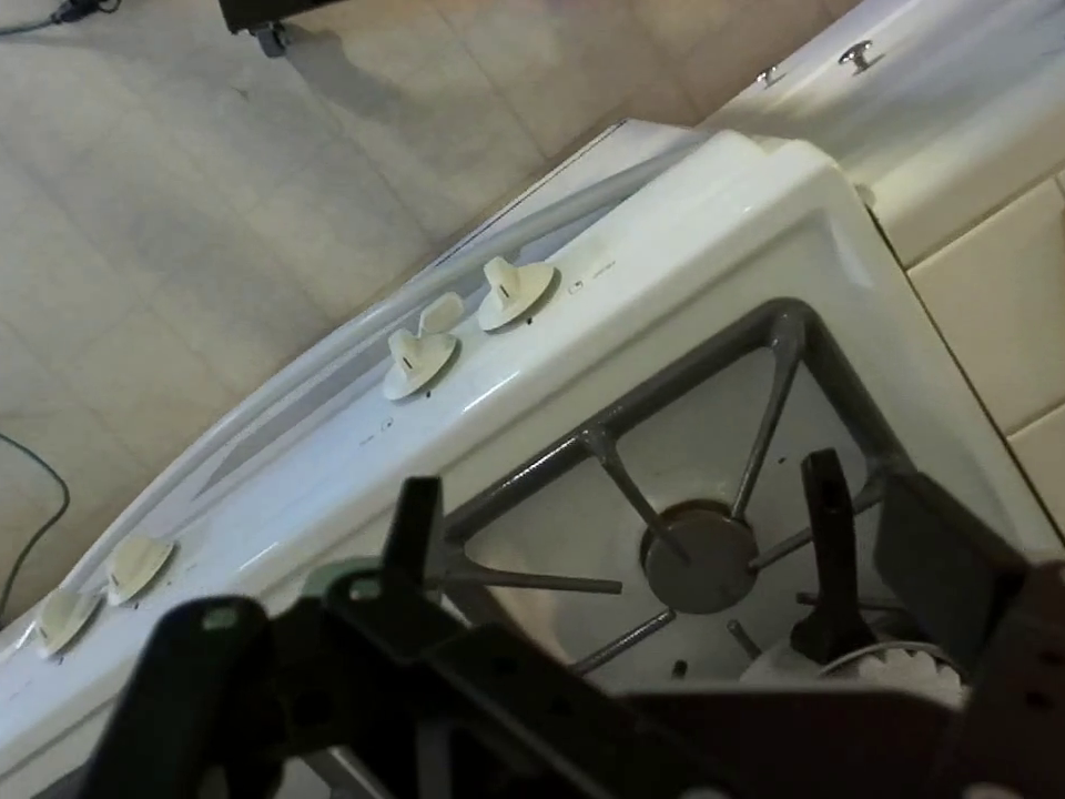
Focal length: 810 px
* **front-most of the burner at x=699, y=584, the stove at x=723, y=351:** stove
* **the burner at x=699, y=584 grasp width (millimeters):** 68
